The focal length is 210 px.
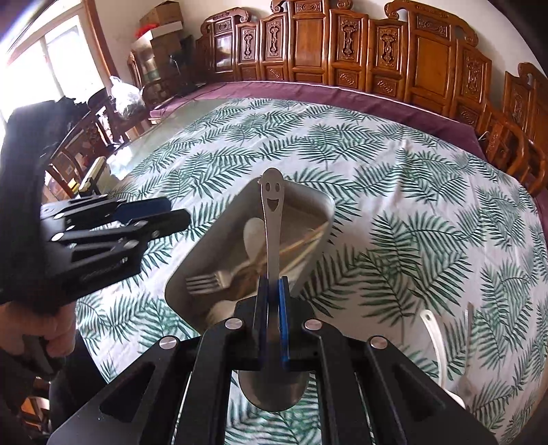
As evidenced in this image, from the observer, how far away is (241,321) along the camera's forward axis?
3.11 inches

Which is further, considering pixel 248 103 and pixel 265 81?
pixel 265 81

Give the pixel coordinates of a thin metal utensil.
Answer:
(469,318)

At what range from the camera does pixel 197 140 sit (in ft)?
1.639

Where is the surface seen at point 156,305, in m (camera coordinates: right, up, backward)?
(-0.161, -0.104, -0.248)

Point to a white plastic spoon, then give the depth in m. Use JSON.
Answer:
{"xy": [433, 328], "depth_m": 0.165}

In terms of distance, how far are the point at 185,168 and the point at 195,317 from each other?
32.8 centimetres

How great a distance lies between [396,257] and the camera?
0.241 metres

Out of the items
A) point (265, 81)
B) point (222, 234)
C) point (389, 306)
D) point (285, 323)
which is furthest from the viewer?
point (265, 81)

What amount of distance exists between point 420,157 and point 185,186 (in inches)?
19.41

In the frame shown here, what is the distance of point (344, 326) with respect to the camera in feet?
0.674

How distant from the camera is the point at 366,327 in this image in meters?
0.200

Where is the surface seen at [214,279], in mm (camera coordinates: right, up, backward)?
(-72, -59, -249)

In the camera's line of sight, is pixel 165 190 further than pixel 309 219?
Yes

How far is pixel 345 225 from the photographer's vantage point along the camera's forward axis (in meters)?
0.282

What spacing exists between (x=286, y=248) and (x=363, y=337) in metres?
0.146

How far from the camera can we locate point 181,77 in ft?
3.944

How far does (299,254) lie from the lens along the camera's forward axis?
262 millimetres

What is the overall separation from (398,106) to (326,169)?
777 millimetres

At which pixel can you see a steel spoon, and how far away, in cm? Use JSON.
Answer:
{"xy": [272, 219], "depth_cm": 12.1}
